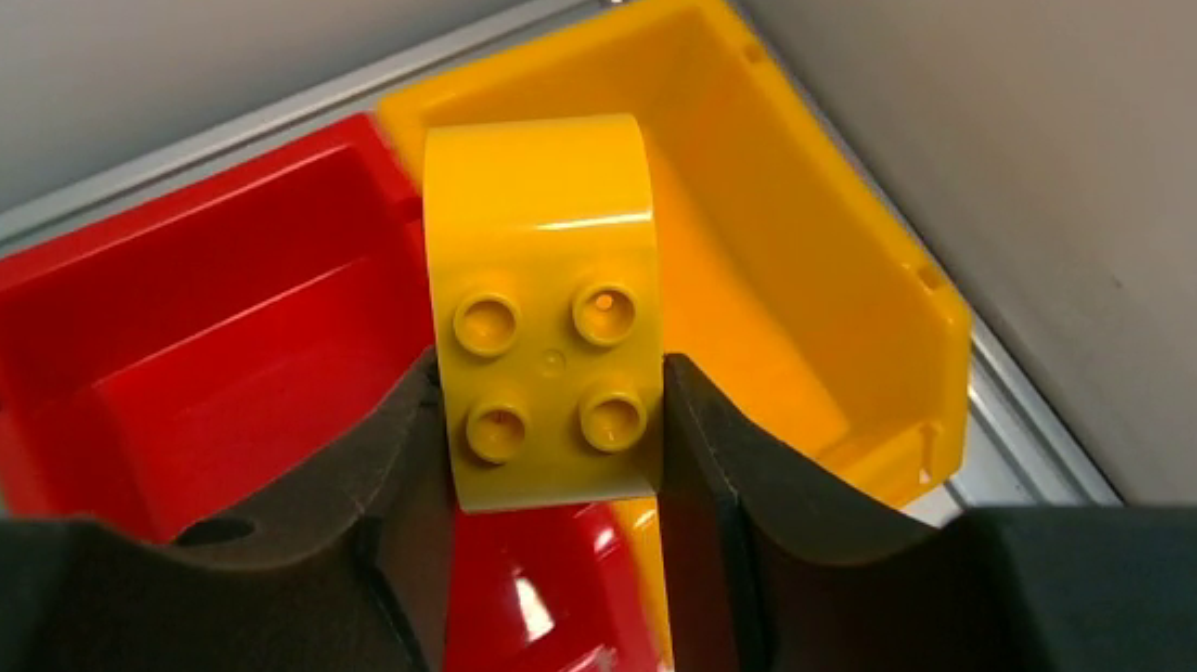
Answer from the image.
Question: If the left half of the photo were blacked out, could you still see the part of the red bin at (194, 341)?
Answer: no

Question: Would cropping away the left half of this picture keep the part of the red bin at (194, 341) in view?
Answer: no

